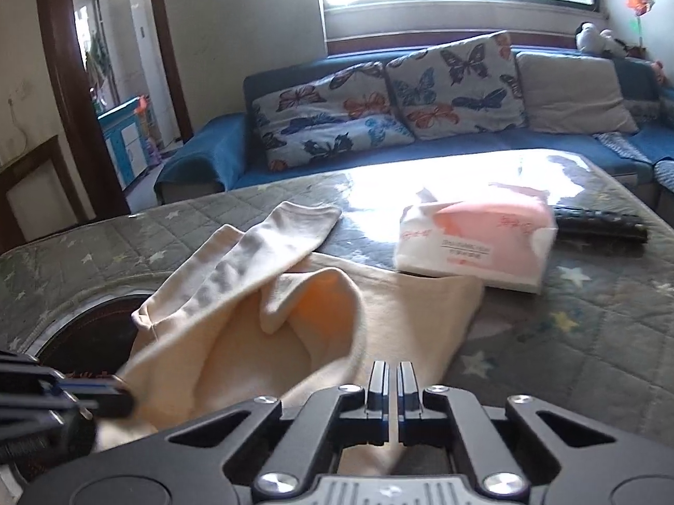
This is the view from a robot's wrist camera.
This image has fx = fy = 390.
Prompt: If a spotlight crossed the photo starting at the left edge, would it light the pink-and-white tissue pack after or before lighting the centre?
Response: After

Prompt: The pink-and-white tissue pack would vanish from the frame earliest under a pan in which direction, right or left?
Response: Left

